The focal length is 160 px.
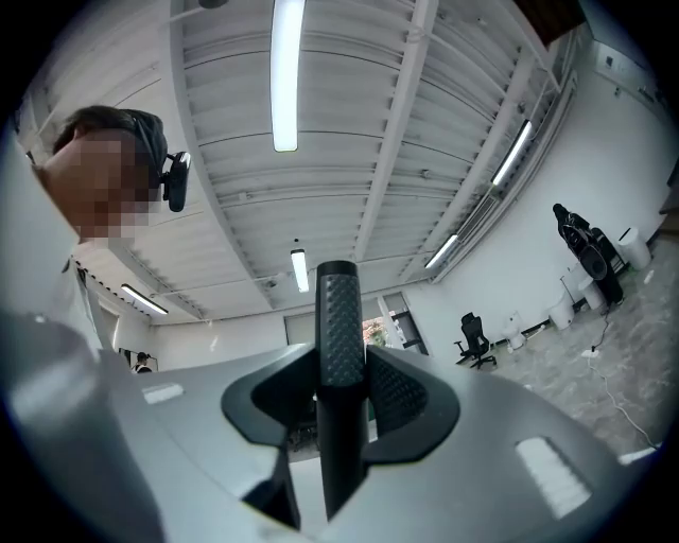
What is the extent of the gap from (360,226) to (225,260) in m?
2.19

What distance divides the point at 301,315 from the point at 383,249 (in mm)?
2609

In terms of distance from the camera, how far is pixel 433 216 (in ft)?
9.04

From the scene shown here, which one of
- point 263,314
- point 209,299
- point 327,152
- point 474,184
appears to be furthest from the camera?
point 263,314

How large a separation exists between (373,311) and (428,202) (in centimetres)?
301.7

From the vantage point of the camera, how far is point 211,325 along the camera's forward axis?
10.605 feet

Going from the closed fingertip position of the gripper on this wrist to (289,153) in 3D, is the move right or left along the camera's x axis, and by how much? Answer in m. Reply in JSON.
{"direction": "left", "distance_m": 0.526}

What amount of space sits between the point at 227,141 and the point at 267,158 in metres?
0.41

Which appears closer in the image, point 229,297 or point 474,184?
point 474,184

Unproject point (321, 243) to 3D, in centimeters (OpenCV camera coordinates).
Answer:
(-35.9, -39.6, 255.6)

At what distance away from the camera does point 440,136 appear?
147.4 cm

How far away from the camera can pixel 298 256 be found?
2102mm

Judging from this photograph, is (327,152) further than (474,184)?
No

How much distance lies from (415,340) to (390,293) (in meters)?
1.49

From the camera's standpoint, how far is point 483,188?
2.35 m

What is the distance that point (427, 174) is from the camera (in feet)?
6.16

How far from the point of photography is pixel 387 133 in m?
1.32

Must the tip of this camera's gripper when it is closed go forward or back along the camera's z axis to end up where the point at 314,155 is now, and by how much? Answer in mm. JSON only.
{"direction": "forward", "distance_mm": 1300}

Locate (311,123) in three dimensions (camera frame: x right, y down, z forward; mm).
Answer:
(-297, -1306, 1140)

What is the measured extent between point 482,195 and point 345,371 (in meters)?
4.07

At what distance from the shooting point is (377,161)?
163.2 cm

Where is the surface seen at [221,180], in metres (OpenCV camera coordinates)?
(-1.257, -0.890, 1.276)

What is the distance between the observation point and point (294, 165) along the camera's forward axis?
1.43 meters

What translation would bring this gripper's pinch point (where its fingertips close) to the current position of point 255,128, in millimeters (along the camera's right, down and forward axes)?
(-773, -1273, 921)

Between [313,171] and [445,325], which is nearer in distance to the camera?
[313,171]

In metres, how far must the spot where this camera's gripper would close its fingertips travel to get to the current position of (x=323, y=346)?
0.02

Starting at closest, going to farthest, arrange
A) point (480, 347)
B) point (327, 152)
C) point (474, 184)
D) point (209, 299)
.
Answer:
point (327, 152) < point (474, 184) < point (480, 347) < point (209, 299)
